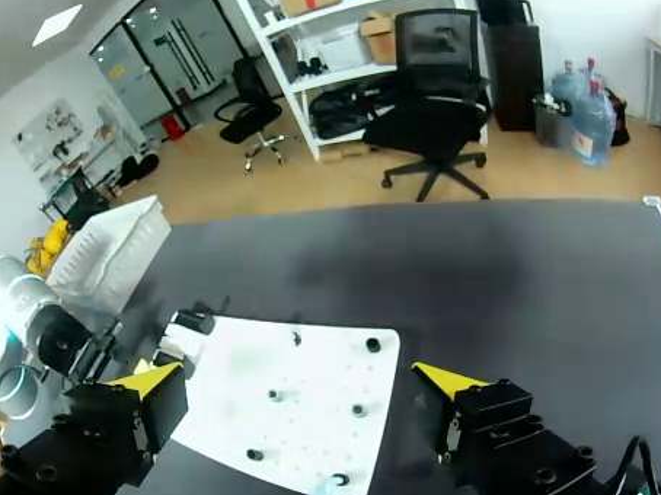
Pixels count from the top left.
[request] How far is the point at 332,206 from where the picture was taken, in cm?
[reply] About 170.0 cm.
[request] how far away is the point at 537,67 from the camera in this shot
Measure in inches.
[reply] About 50.7 in.
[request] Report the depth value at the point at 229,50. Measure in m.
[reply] About 3.231 m.
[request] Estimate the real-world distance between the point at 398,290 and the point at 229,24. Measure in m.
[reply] About 4.061 m.
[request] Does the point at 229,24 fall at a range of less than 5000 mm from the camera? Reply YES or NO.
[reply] YES.
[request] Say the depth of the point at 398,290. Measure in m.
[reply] About 0.307 m.
